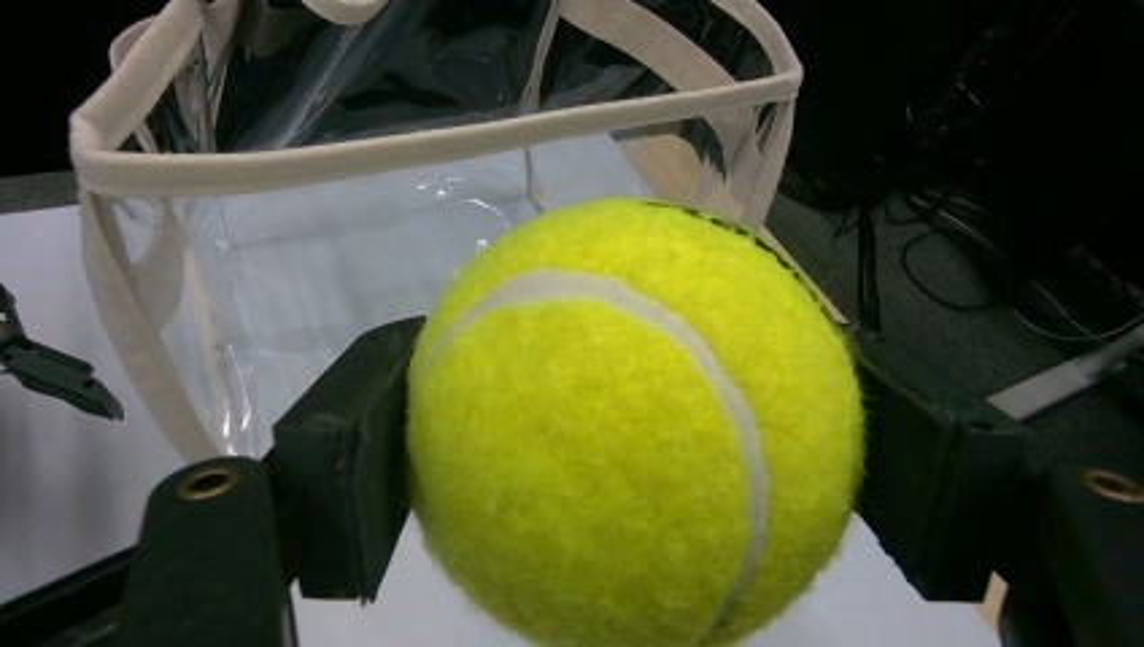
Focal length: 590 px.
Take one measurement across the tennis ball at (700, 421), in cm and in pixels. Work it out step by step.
Real span ≈ 5.8 cm
Opposite edges: (408, 421), (862, 421)
Span in pixels = 862 − 408 = 454 px
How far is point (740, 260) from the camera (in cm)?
7.2
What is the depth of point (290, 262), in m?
0.384
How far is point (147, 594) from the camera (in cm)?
4.9
